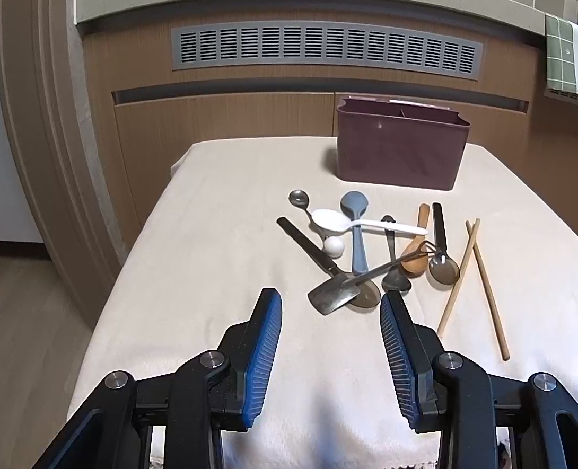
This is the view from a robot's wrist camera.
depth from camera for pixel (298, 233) About 0.367 m.
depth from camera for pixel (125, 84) About 0.536 m.
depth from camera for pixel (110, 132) About 0.592 m.
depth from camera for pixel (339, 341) About 0.254 m.
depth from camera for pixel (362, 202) About 0.395 m.
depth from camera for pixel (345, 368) About 0.233 m.
